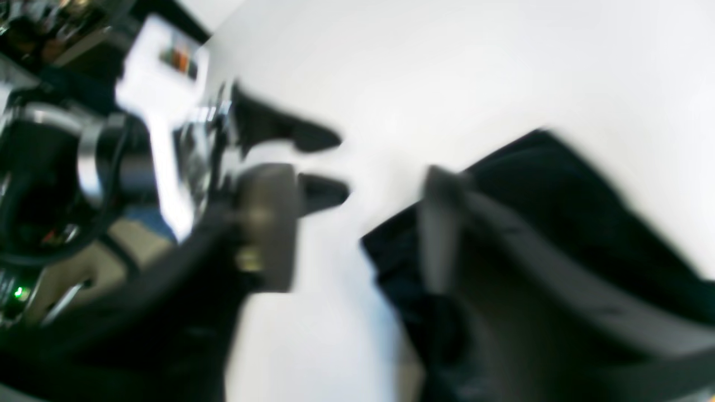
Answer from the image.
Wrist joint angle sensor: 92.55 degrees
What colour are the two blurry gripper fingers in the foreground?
Black or dark grey
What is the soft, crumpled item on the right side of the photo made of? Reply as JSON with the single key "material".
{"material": "fabric"}
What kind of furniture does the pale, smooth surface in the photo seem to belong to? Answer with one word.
Table
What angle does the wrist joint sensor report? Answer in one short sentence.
The wrist joint sensor reports 92.55 degrees.
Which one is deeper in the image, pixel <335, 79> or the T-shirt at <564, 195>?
Probably pixel <335, 79>.
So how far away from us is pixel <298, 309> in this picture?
The depth is 25.7cm.
